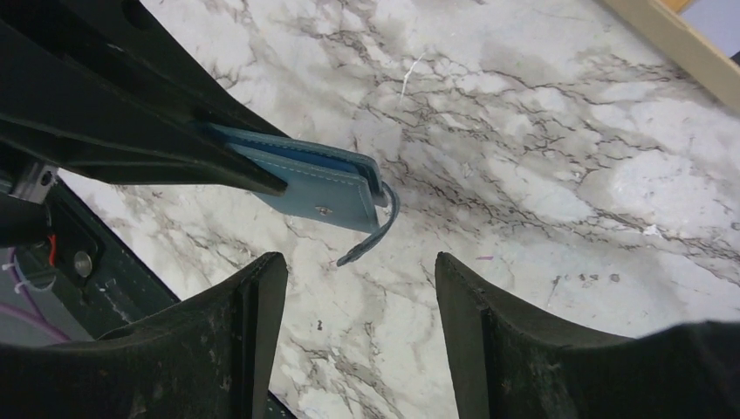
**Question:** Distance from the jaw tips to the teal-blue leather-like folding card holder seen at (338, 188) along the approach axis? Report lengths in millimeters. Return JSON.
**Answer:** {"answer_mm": 25}

